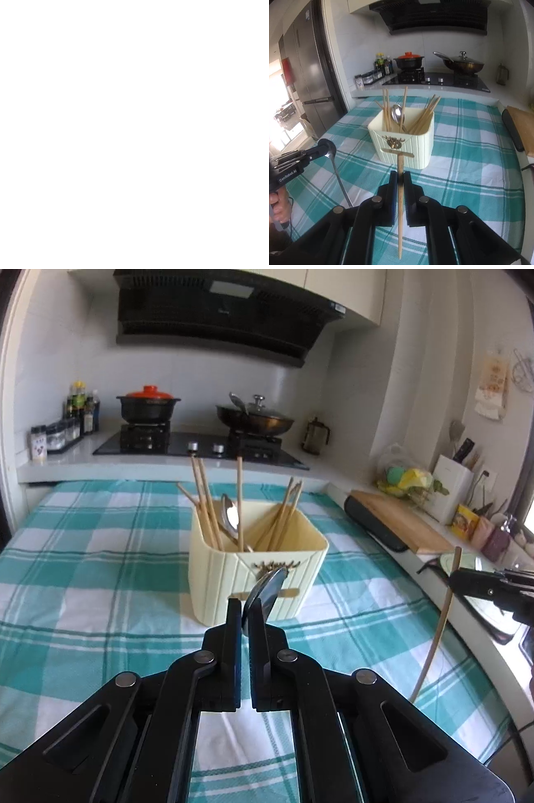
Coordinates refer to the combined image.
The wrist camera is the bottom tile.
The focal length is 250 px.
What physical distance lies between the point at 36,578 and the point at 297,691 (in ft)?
1.375

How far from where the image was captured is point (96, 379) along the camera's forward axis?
0.800 metres

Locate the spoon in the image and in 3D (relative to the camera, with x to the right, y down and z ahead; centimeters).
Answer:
(267,587), at (0.0, 2.7, 13.2)

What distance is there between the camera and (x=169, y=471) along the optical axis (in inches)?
25.51

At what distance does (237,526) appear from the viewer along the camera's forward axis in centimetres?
35.0

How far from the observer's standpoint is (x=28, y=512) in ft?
1.723

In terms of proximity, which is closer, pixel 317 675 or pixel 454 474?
pixel 317 675

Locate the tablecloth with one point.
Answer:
(79, 598)

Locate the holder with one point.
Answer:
[220,585]

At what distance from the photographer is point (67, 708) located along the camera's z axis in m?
0.152

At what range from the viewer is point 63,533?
14.83 inches

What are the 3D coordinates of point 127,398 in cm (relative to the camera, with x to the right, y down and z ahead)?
(-46.8, -48.4, 68.6)

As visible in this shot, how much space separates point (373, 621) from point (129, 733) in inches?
16.31

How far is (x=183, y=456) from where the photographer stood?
73.3 centimetres

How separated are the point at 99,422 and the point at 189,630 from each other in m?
1.133

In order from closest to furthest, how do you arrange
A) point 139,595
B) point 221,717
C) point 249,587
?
point 221,717
point 249,587
point 139,595

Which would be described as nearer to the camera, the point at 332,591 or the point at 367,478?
the point at 332,591

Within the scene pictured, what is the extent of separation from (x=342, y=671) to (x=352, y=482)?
0.752 m

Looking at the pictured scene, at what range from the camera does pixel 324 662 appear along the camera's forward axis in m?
0.302

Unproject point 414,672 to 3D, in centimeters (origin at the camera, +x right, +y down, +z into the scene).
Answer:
(23.4, 20.6, 30.2)
